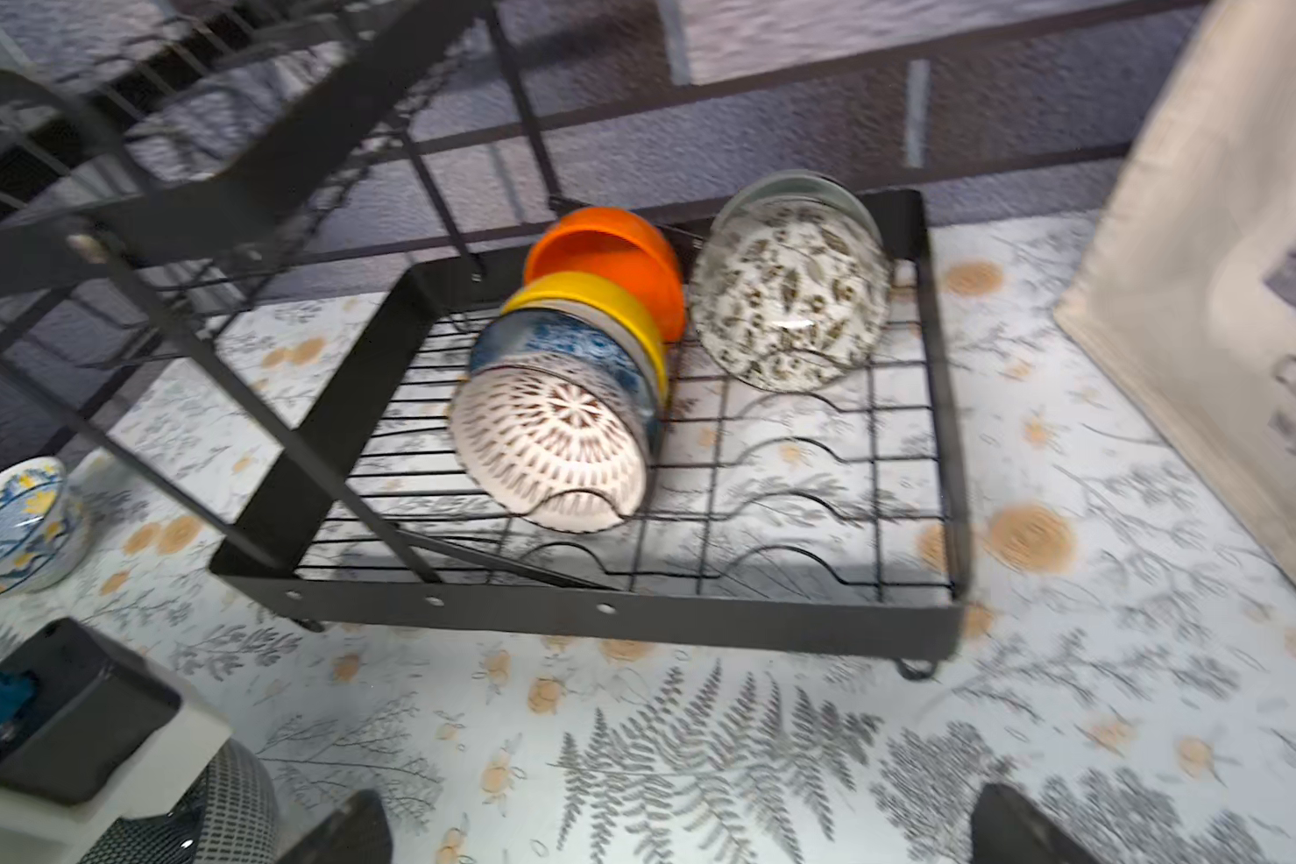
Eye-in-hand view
The vertical direction in the picture that takes the white lattice bowl located at x=555, y=445 to the orange bowl located at x=609, y=244 is up.
In this photo, the way the leaf-speckled bowl located at x=792, y=291 must go, left or right, to reach the white lattice bowl located at x=555, y=445 is left.
The leaf-speckled bowl located at x=792, y=291, as compared with the blue-and-white bowl located at x=558, y=341, is found further to the right in the image.
As the camera sees it, getting the orange bowl located at x=609, y=244 to the blue-and-white bowl located at x=558, y=341 takes a move of 1.7 cm left, 7.8 cm down and 8.2 cm back.
Vertical direction of the white lattice bowl located at x=555, y=445 from the leaf-speckled bowl located at x=792, y=291 in the frame: down
Vertical direction of the white lattice bowl located at x=555, y=445 from the yellow bowl located at x=604, y=300 in the frame: down
